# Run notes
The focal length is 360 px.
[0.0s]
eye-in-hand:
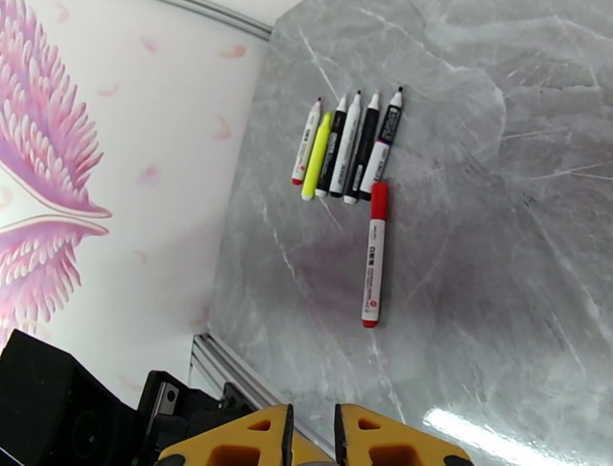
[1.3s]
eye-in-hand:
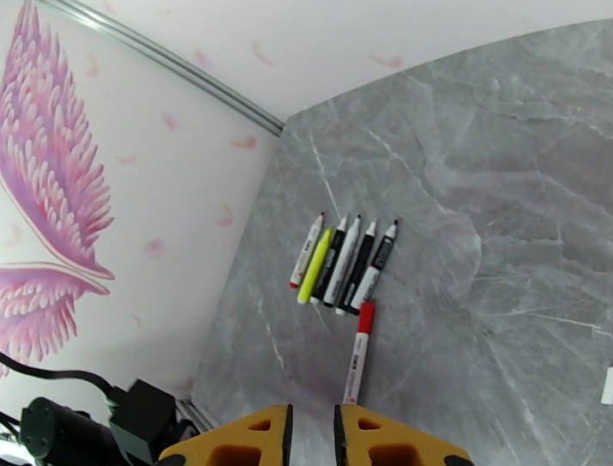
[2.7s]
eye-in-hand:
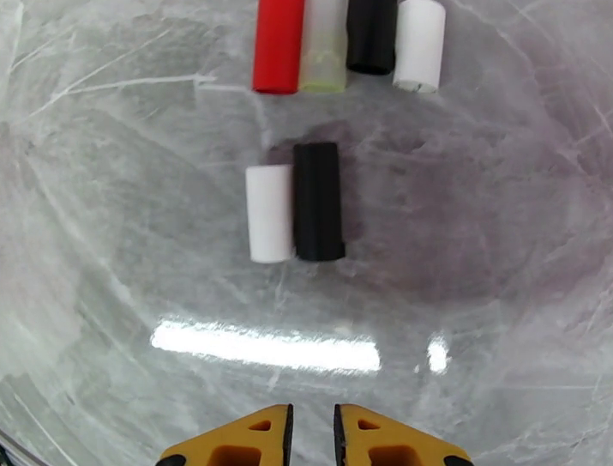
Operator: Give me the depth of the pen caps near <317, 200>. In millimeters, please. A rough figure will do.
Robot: 114
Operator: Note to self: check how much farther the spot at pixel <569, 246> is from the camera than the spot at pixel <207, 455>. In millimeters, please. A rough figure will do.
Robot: 52
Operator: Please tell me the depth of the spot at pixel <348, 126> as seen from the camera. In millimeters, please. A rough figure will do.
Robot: 120
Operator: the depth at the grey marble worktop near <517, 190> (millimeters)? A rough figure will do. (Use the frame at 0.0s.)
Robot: 250
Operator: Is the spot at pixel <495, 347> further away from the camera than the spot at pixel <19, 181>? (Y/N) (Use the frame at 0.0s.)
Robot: N
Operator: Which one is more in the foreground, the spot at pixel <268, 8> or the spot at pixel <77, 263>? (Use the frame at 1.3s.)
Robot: spot at pixel <268, 8>
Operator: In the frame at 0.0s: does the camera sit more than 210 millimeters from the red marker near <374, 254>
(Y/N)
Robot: Y
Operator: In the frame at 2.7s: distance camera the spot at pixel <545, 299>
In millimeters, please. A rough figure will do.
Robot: 119
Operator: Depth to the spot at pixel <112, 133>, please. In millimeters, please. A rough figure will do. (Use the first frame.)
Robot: 636
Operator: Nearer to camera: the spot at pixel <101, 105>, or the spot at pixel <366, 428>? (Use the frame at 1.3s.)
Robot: spot at pixel <366, 428>
